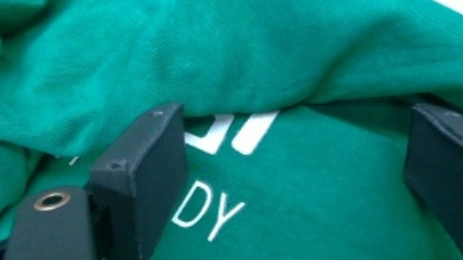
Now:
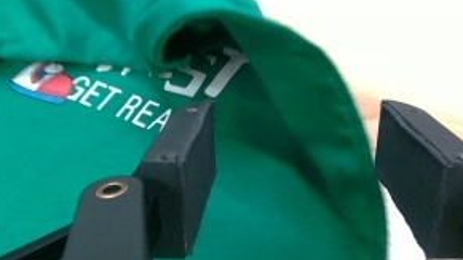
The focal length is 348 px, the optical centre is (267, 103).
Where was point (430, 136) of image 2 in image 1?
on the gripper
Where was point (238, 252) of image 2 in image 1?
out of view
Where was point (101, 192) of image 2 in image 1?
on the gripper
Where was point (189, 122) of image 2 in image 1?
on the gripper
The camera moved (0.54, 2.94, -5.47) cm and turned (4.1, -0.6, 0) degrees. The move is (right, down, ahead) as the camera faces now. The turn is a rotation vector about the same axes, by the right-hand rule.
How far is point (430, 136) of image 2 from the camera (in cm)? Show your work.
In image 1: it moves with the camera, so can't triangulate
Estimated depth ≈ 7.7 cm
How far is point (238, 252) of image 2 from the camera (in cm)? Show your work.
In image 1: out of view, so can't triangulate
Estimated depth ≈ 10.2 cm
